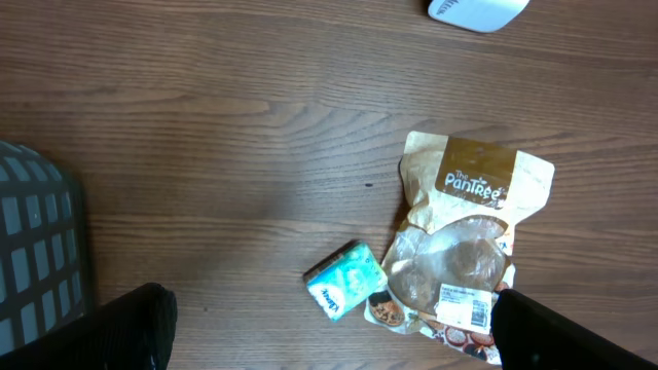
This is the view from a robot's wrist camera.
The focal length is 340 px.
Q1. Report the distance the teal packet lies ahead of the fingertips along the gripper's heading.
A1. 7.8 in

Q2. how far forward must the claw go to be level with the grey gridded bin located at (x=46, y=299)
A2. 4.0 in

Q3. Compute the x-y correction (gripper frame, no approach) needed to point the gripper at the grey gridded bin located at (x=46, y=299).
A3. left: 7.8 in / down: 4.0 in

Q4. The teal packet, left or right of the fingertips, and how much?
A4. right: 0.7 in

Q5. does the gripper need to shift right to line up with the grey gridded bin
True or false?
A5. false

